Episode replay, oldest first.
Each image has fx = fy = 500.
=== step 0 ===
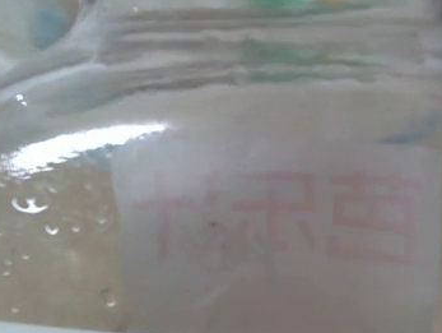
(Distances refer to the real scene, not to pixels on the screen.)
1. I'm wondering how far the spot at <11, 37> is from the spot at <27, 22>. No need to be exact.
About 2 centimetres.
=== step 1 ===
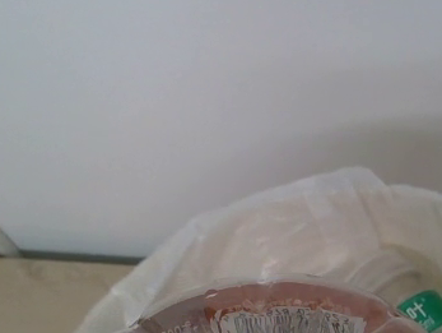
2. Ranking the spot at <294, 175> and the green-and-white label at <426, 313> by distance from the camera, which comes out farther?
The spot at <294, 175>.
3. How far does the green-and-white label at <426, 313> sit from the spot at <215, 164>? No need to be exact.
About 28 centimetres.
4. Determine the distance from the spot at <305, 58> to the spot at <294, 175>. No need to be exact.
About 13 centimetres.
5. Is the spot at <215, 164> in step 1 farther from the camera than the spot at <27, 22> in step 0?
Yes.
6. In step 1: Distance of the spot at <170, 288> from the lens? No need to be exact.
About 24 centimetres.
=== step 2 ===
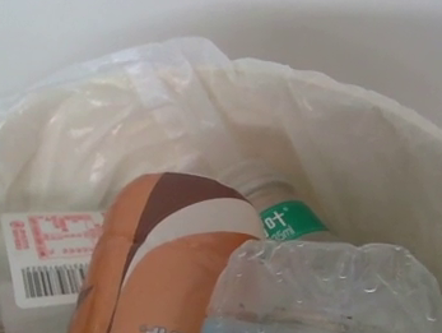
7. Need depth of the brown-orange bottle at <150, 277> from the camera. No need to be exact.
About 15 centimetres.
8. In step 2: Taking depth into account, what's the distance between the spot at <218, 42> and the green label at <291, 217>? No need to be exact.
About 19 centimetres.
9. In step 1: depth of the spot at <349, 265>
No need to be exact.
About 27 centimetres.
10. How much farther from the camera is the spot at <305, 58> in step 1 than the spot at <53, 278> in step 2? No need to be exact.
17 centimetres.
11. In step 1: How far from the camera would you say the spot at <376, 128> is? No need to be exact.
About 39 centimetres.
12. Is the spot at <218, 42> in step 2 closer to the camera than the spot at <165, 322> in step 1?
No.
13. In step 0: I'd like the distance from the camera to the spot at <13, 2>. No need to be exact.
About 26 centimetres.
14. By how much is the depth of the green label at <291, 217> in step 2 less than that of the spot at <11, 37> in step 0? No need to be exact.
3 centimetres.
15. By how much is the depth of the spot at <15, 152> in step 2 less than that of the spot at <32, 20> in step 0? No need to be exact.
6 centimetres.
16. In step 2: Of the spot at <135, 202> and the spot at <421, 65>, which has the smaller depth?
The spot at <135, 202>.
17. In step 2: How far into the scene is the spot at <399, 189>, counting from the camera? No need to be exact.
About 18 centimetres.
